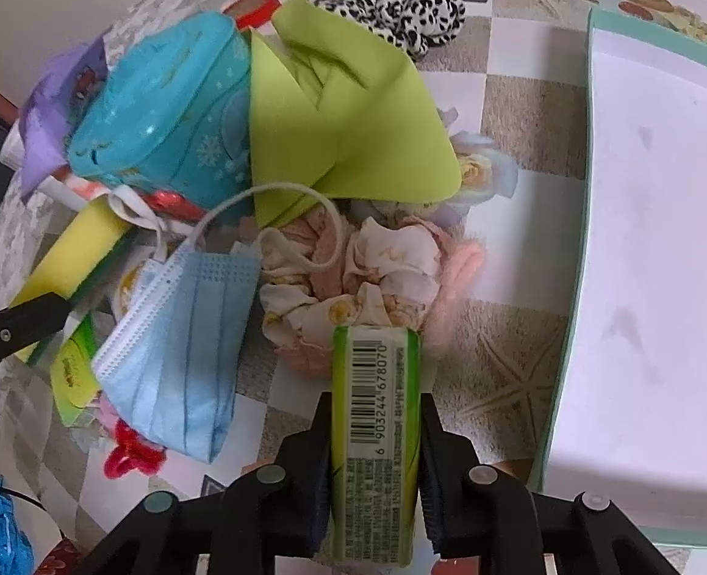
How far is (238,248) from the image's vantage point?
143mm

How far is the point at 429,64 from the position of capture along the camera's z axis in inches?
7.08

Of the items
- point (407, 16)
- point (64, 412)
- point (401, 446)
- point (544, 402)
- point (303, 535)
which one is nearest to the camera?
point (303, 535)

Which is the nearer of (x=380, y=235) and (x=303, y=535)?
(x=303, y=535)

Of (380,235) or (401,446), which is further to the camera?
(380,235)

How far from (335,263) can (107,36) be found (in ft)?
2.246

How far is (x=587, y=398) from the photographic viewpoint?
112 mm

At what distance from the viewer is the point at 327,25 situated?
14.1 centimetres

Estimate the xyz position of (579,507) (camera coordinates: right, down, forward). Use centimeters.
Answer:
(4.7, 4.6, 5.8)

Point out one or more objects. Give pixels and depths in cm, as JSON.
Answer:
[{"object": "green tissue pack", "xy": [374, 442], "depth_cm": 8.3}, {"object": "blue face mask", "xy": [188, 351], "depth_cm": 13.6}]

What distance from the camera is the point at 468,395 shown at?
13.0 cm

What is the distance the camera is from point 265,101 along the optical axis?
5.47 inches

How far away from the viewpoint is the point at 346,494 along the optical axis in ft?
0.265

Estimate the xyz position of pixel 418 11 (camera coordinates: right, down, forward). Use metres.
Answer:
(0.029, -0.132, 0.142)

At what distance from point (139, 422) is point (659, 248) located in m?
0.235

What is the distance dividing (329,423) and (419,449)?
2.4cm

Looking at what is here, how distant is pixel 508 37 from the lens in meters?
0.170

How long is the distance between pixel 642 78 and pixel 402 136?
14.4 centimetres
